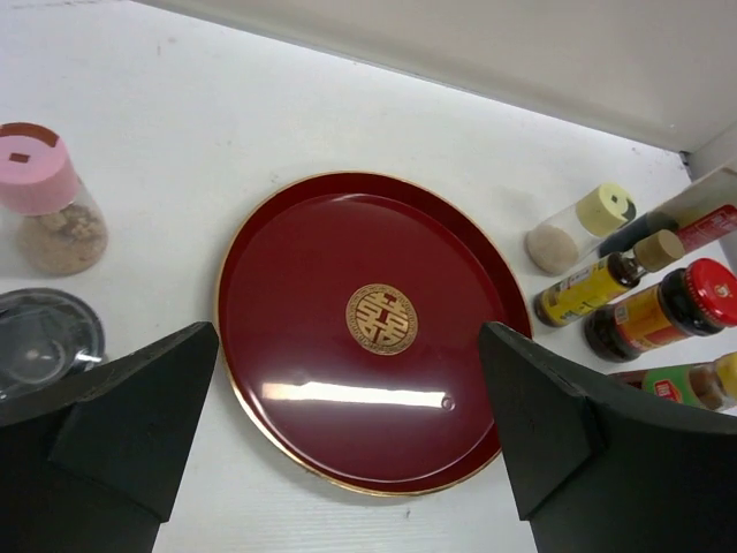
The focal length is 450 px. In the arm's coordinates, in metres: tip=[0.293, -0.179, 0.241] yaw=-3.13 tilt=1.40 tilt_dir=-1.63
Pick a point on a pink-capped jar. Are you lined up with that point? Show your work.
Pink-capped jar: at (52, 213)
Where the gripper would land if it went straight down: (246, 442)
Offset right in the image: about -0.150 m
Offset up in the image: about 0.121 m
Image right, in the arm's axes = (cos(yaw), sin(yaw)) = (cos(-3.13), sin(-3.13)) = (-1.000, -0.012)
Image up, in the arm's axes = (-sin(yaw), cos(yaw)) = (0.012, -1.000)
Move = offset right * image right + offset up * image up = -0.150 * (-1.000, -0.012) + 0.121 * (0.012, -1.000) = (0.151, -0.119) m
New position = tip + move = (0.293, -0.179) + (0.151, -0.119) = (0.444, -0.298) m
Distance to move = sqrt(0.151^2 + (-0.119)^2) = 0.192 m
Lined up (within 0.02 m)? 0.192 >= 0.02, so no
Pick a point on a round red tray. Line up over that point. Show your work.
Round red tray: at (359, 290)
Where the gripper would land if it went straight down: (246, 442)
Offset right in the image: about 0.088 m
Offset up in the image: about 0.139 m
Image right, in the arm's axes = (cos(yaw), sin(yaw)) = (cos(-3.13), sin(-3.13)) = (-1.000, -0.012)
Image up, in the arm's axes = (-sin(yaw), cos(yaw)) = (0.012, -1.000)
Move = offset right * image right + offset up * image up = 0.088 * (-1.000, -0.012) + 0.139 * (0.012, -1.000) = (-0.086, -0.140) m
New position = tip + move = (0.293, -0.179) + (-0.086, -0.140) = (0.207, -0.319) m
Distance to move = sqrt((-0.086)^2 + (-0.140)^2) = 0.164 m
Lined up to begin with (within 0.02 m)? 0.164 >= 0.02, so no
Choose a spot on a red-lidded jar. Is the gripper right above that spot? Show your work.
Red-lidded jar: at (694, 300)
Where the gripper would land if it went straight down: (246, 442)
Offset right in the image: about 0.351 m
Offset up in the image: about 0.115 m
Image right, in the arm's axes = (cos(yaw), sin(yaw)) = (cos(-3.13), sin(-3.13)) = (-1.000, -0.012)
Image up, in the arm's axes = (-sin(yaw), cos(yaw)) = (0.012, -1.000)
Move = offset right * image right + offset up * image up = 0.351 * (-1.000, -0.012) + 0.115 * (0.012, -1.000) = (-0.350, -0.119) m
New position = tip + move = (0.293, -0.179) + (-0.350, -0.119) = (-0.057, -0.298) m
Distance to move = sqrt((-0.350)^2 + (-0.119)^2) = 0.370 m
Lined up (within 0.02 m)? 0.370 >= 0.02, so no
